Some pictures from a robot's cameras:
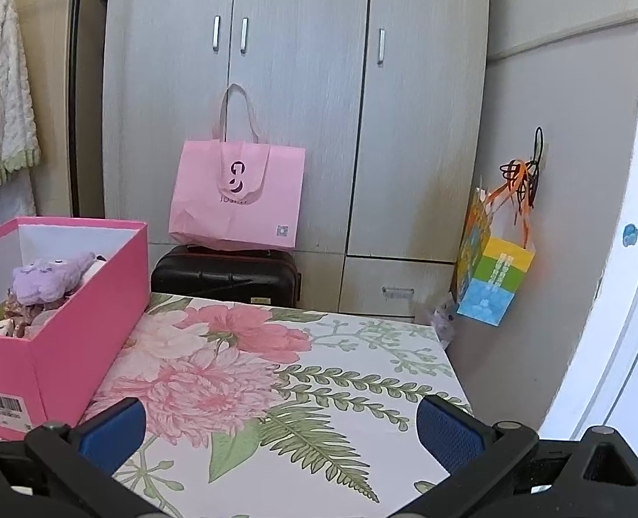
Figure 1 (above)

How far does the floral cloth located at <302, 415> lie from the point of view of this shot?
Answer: around 373 mm
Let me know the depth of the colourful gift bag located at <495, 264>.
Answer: around 803 mm
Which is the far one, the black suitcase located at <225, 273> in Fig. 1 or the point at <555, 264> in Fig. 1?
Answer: the black suitcase located at <225, 273> in Fig. 1
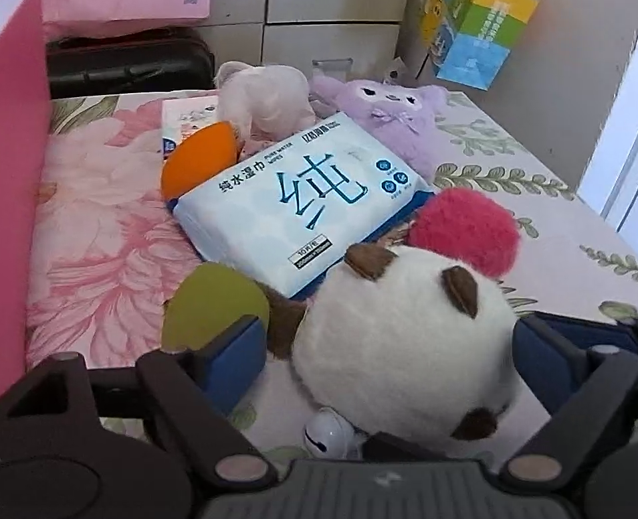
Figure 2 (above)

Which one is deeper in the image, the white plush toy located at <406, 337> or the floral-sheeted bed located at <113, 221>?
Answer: the floral-sheeted bed
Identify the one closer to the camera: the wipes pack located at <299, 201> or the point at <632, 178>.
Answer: the wipes pack located at <299, 201>
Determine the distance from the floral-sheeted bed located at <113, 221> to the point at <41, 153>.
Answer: around 83 mm
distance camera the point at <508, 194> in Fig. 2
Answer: around 327 mm
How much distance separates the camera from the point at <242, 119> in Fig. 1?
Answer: around 1073 mm
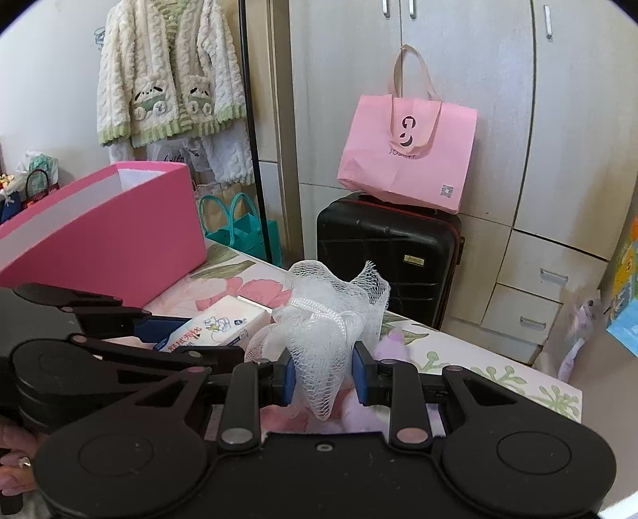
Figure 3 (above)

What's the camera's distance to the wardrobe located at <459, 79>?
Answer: around 552 mm
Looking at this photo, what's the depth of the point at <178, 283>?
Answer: around 278 mm
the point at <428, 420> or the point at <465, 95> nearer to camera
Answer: the point at <428, 420>
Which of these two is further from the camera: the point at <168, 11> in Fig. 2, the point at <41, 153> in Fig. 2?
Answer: the point at <168, 11> in Fig. 2
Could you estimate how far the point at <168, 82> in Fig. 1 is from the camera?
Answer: around 1020 mm
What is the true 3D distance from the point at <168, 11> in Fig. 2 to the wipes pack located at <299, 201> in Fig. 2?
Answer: around 665 mm
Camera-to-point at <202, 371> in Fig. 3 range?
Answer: around 85 mm
